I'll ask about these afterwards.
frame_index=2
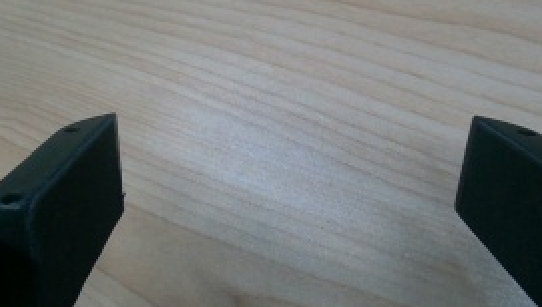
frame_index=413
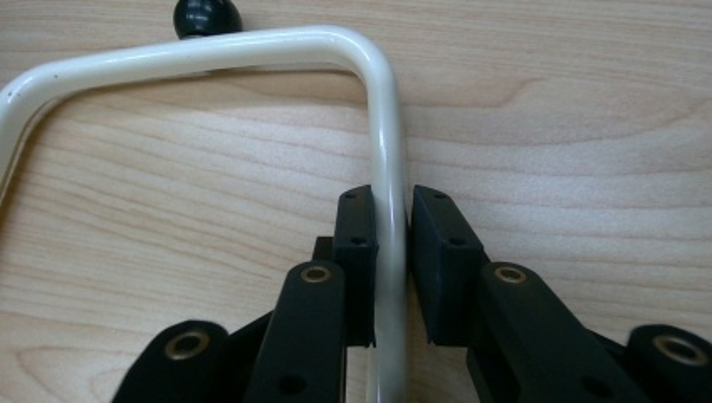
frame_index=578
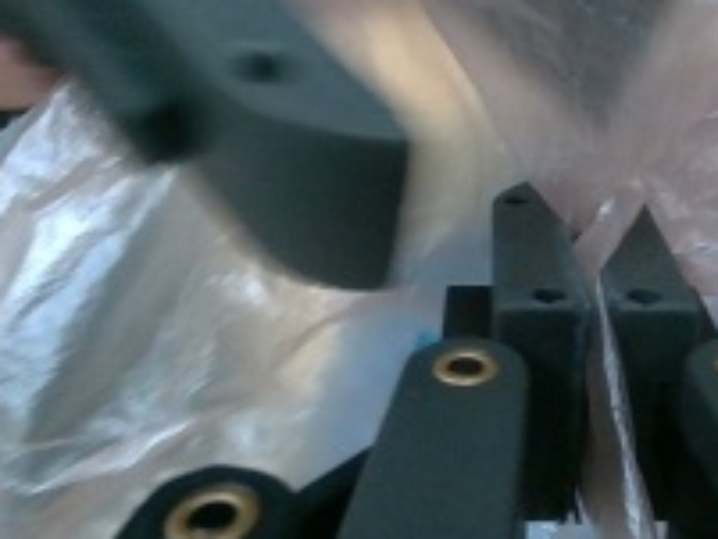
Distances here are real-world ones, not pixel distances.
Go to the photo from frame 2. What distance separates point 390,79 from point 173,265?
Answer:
Around 8.8cm.
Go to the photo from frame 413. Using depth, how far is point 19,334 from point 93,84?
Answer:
Just about 9.9cm.
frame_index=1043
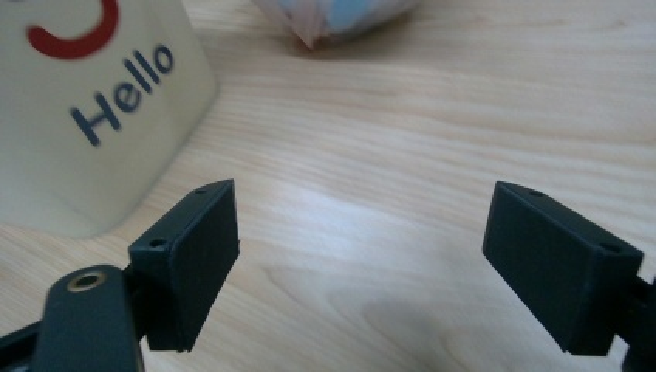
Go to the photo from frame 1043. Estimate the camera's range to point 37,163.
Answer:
The camera is 14.2cm from point 37,163.
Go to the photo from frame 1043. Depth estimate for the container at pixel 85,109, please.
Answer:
Approximately 15.2cm.
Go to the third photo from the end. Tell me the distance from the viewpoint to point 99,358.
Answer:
The camera is 11.9cm from point 99,358.
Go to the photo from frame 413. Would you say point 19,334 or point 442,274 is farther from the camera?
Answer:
The more distant is point 19,334.
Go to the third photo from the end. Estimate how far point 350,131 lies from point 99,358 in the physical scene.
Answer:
I get 11.3cm.
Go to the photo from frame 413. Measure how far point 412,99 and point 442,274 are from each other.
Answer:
Around 7.7cm, point to point.
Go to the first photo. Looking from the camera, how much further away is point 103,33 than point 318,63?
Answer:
It's 2.4cm deeper.
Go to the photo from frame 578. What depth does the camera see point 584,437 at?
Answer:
Depth: 8.1cm.
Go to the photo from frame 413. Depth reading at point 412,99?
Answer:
Roughly 13.1cm from the viewpoint.
